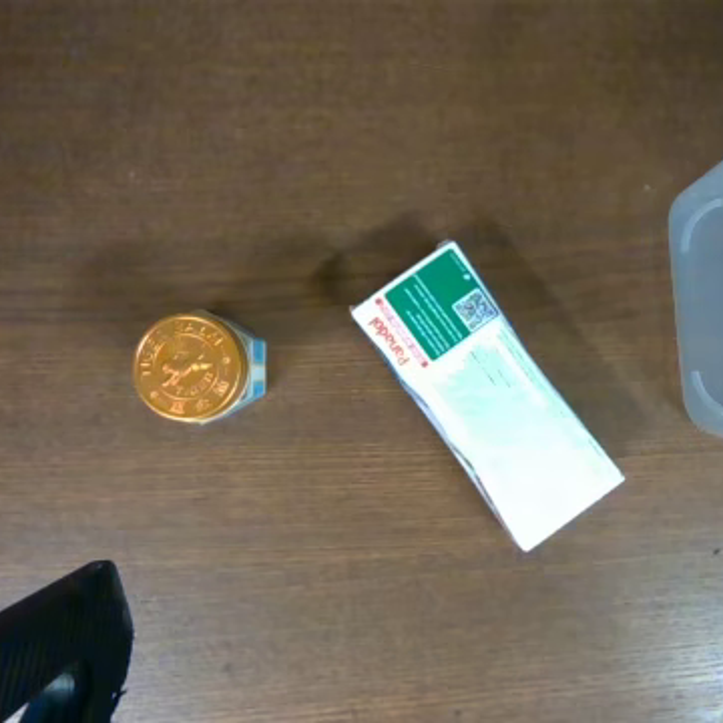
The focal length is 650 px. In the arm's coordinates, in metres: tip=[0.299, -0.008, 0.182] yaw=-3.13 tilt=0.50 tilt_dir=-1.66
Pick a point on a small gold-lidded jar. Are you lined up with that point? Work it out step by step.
Small gold-lidded jar: pixel (199, 354)
Spot straight below the gripper: (422, 454)
Error right in the picture ~ -0.081 m
Error up in the picture ~ 0.041 m
Picture right, in the arm's axes = (cos(yaw), sin(yaw)) = (cos(-3.13), sin(-3.13)) = (-1.000, -0.012)
Picture up, in the arm's axes = (-sin(yaw), cos(yaw)) = (0.012, -1.000)
Move = error right * picture right + error up * picture up = -0.081 * (-1.000, -0.012) + 0.041 * (0.012, -1.000) = (0.081, -0.040) m
Goal = tip + move = (0.299, -0.008) + (0.081, -0.040) = (0.380, -0.048) m
Length of the move = sqrt(0.081**2 + (-0.040)**2) = 0.090 m
Lined up (within 0.02 m)? 0.090 >= 0.02, so no
